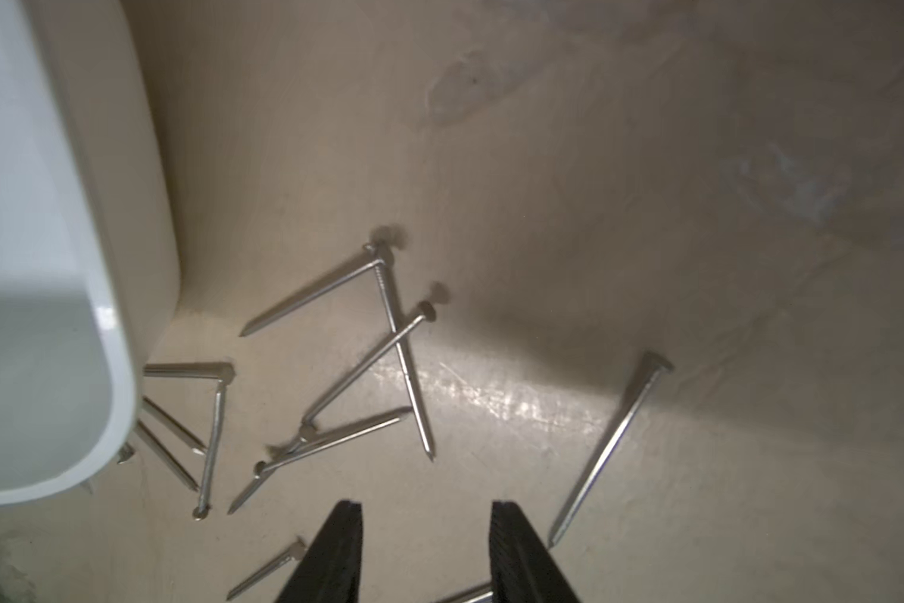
Quick sanity check: is the nail at [652, 366] closer than 4.8 in to the end effector tips? Yes or no?
=> Yes
